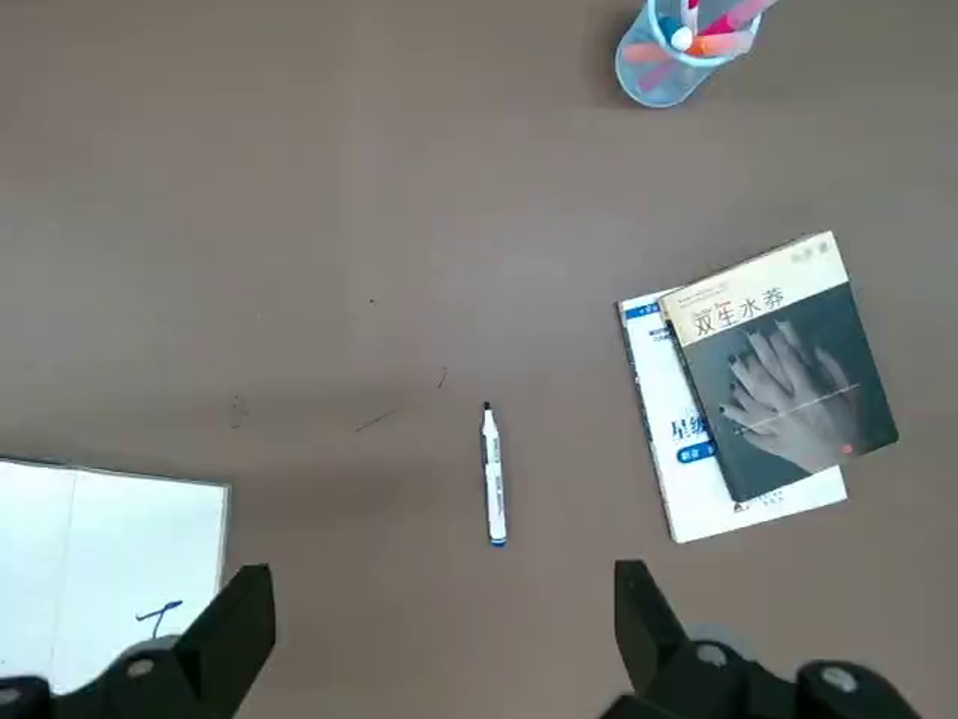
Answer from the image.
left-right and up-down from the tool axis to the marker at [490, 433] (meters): right 0.016 and down 0.058
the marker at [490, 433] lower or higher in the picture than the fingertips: higher
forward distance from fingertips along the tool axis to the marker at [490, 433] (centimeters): 38.6
